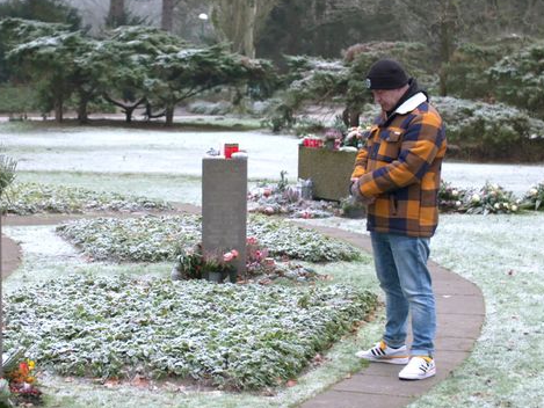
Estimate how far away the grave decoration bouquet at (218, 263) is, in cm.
801.6
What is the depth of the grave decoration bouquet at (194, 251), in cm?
811.7
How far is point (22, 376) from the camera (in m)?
4.805
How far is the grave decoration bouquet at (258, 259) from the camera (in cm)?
833.6
